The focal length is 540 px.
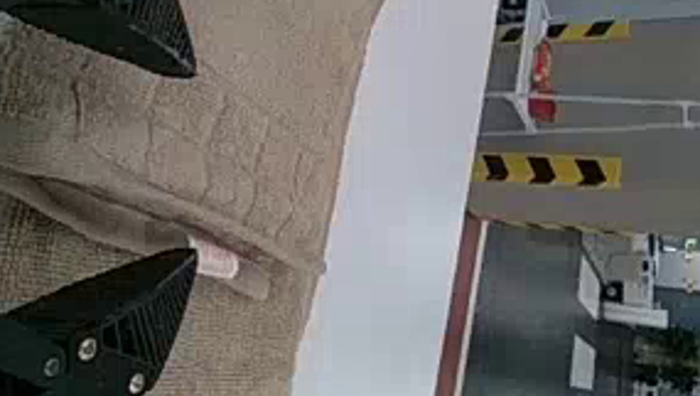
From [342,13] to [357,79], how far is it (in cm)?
4.0

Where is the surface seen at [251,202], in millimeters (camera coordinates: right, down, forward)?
(-45, 2, 252)

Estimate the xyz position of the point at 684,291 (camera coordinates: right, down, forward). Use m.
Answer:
(7.470, 2.100, 11.516)

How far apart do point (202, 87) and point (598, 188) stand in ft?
6.775

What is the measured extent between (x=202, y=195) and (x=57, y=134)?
0.062m

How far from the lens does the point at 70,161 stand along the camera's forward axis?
0.596ft

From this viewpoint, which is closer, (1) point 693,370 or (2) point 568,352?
(2) point 568,352

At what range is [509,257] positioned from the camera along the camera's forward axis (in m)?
3.656

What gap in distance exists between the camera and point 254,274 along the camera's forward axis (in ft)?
0.838

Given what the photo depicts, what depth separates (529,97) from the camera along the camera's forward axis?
5.917ft

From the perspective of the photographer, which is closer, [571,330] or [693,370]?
[571,330]

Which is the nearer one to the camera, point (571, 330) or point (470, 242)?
point (470, 242)

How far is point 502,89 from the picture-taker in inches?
89.17

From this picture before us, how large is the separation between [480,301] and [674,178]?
1.599 meters

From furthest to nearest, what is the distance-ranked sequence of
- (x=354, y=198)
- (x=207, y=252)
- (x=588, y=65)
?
(x=588, y=65)
(x=354, y=198)
(x=207, y=252)

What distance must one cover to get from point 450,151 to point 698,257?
1286.3cm

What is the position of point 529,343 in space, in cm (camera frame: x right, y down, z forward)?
(143.0, 115.2, 423.1)

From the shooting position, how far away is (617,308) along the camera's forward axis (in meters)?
7.961

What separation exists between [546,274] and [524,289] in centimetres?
74.3

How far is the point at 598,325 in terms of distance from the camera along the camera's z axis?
740.1 centimetres

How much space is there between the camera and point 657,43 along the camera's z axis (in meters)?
1.987

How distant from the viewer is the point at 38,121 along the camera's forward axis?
0.180 metres

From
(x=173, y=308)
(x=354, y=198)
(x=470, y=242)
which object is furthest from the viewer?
(x=470, y=242)
